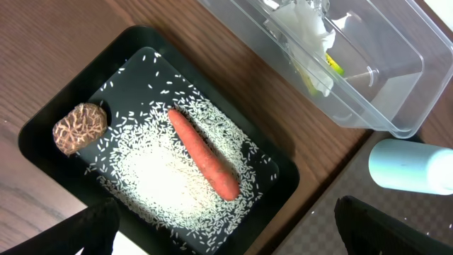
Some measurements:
what's the side-to-side gap from the fingers to the black tray at (x=64, y=168)
19.0 cm to the left, more or less.
How far sideways must you move the gripper to be aligned with the carrot at (x=219, y=177)?
My estimate is 0.9 cm to the left.
depth from camera for the black tray at (x=64, y=168)
Maybe 26.5 cm.
Tell me how much farther the gripper must advance to line up with the carrot at (x=219, y=177).
15.2 cm forward.
